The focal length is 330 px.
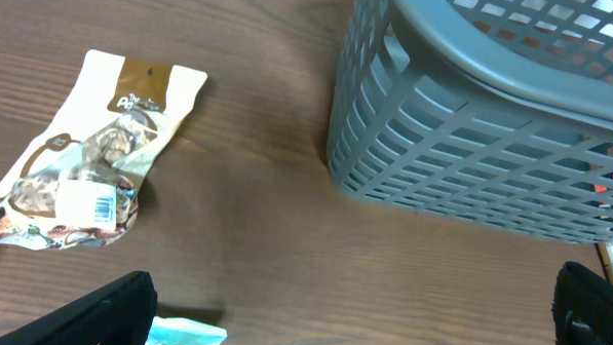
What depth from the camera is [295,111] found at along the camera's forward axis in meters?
0.420

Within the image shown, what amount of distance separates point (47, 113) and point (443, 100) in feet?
1.276

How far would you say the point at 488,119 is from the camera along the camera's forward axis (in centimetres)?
17.5

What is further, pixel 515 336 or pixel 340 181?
pixel 340 181

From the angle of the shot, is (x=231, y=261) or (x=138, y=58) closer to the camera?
(x=231, y=261)

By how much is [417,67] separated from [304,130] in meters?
0.256

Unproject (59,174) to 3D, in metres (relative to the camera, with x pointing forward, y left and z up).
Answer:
(0.305, 0.225, -0.001)

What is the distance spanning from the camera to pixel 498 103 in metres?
0.149

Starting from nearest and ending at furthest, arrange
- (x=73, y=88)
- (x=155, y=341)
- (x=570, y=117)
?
(x=570, y=117) < (x=155, y=341) < (x=73, y=88)

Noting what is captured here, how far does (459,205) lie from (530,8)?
0.247 metres

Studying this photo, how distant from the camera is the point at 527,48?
0.425m

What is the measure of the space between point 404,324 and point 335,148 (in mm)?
203

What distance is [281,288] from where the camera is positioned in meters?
0.339

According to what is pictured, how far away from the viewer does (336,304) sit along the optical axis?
0.345 m

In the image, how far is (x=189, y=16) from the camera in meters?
0.440

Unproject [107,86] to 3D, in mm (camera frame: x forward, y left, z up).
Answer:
(370, 220, 95)

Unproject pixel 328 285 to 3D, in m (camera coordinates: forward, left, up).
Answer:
(0.350, -0.023, -0.119)

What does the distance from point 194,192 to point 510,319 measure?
1.053 feet

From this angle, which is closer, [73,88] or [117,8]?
[73,88]

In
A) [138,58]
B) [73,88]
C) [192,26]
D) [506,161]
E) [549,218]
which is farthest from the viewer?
[192,26]

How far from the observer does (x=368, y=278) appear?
362mm

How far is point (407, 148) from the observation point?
22.6 centimetres

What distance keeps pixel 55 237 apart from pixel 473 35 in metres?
0.335
